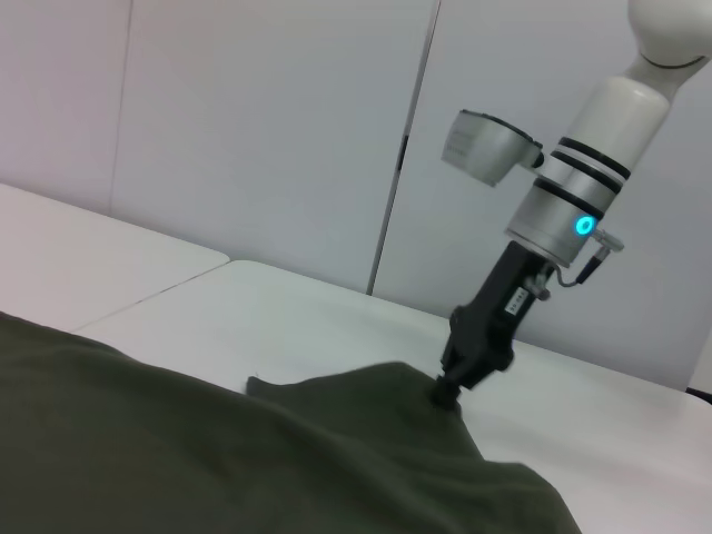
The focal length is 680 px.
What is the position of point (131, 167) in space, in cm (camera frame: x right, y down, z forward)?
(-28.5, -13.6, 89.6)

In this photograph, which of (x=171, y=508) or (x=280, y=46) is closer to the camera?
(x=171, y=508)

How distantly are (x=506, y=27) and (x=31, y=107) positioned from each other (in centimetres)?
62.1

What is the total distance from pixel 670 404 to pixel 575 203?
1.149 feet

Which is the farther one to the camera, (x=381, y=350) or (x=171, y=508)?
(x=381, y=350)

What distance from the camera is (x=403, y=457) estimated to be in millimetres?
486

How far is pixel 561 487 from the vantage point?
0.511 metres

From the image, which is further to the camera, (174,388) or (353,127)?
(353,127)

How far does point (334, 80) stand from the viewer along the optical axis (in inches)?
31.45

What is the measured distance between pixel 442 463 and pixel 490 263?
36.3 centimetres

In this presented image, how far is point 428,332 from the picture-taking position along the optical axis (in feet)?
2.514

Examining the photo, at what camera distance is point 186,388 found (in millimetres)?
498

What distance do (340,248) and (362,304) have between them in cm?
8.4

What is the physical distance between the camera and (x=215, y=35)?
823 millimetres

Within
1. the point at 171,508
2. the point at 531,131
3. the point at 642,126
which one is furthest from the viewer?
the point at 531,131

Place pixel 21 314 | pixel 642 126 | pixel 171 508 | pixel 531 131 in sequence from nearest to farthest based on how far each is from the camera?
1. pixel 171 508
2. pixel 642 126
3. pixel 21 314
4. pixel 531 131

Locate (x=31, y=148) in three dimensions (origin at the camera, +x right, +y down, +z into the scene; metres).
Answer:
(-0.430, -0.167, 0.931)

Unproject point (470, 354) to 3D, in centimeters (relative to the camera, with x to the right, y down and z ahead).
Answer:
(9.6, 6.6, 53.4)

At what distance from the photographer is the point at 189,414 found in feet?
1.564

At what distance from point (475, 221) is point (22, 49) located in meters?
0.629

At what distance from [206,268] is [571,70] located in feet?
1.528

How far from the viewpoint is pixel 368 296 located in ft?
2.743

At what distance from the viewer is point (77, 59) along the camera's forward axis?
0.879 meters
